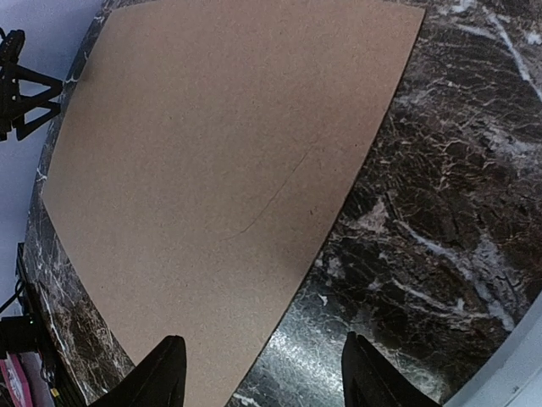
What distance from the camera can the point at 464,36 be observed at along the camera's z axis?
3.96 inches

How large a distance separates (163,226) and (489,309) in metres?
0.193

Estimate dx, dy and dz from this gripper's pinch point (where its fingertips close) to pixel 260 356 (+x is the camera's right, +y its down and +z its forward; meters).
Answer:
(-0.002, 0.031, 0.049)

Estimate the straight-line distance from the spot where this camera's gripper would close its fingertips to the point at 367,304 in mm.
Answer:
53

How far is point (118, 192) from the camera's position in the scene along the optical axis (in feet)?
0.745

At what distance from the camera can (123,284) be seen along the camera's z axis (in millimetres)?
214

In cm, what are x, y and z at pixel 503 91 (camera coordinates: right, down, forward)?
(10.7, -5.0, 9.2)

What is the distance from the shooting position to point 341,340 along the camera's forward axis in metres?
0.122

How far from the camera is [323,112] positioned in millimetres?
137

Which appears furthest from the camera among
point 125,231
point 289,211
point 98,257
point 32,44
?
point 32,44

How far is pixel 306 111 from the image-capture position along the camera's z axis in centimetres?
14.2

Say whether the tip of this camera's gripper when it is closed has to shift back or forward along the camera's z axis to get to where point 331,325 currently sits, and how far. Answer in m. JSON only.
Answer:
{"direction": "forward", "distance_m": 0.032}

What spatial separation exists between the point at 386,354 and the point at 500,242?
0.227 feet

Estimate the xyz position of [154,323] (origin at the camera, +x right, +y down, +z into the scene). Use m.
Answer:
(-0.079, 0.087, 0.190)

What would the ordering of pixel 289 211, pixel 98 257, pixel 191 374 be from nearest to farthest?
pixel 289 211, pixel 191 374, pixel 98 257

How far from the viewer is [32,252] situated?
387mm

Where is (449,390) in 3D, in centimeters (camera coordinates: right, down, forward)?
(8.2, 8.3, 9.2)

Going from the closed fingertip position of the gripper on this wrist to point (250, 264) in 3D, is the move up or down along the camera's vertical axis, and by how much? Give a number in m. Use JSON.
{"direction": "up", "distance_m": 0.020}

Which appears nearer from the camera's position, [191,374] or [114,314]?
[191,374]

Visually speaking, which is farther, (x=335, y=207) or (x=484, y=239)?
(x=335, y=207)

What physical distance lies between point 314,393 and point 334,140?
12.7cm

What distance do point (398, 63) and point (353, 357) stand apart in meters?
0.129

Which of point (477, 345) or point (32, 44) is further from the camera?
point (32, 44)

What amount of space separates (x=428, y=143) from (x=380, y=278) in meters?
0.062

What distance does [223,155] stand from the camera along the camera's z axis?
0.168 metres

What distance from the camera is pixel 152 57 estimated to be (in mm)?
227

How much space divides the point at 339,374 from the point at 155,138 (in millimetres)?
197
